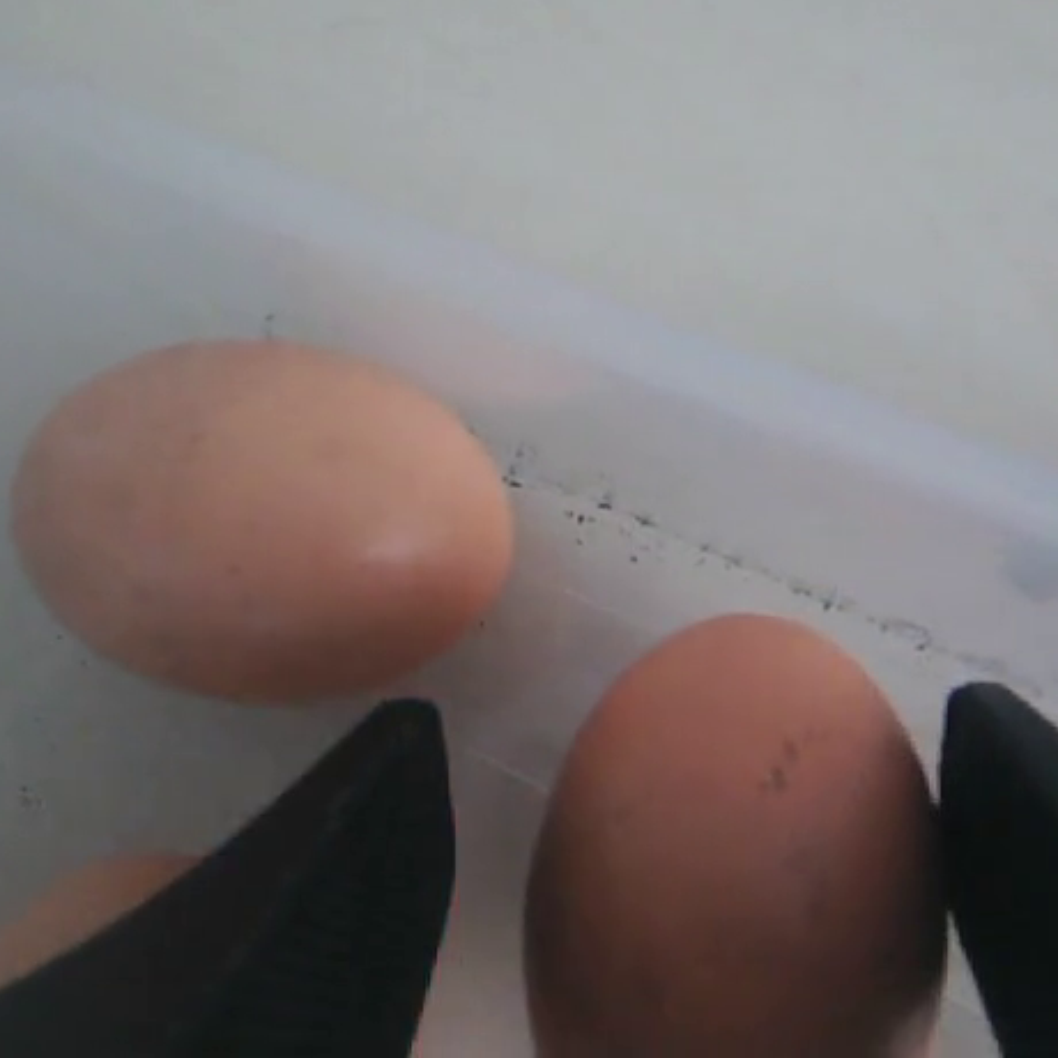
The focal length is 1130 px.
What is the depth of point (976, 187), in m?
0.178
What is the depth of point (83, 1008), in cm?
6.7
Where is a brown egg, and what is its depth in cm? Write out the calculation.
Location: (258, 518)
Edges: (14, 520), (511, 520)
Size in the image = 511 - 14 = 497 px
Actual size ≈ 5.6 cm
Depth = focal length × actual size / size in the image = 1130 × 5.6 / 497 = 12.7 cm
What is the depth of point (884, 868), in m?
0.102
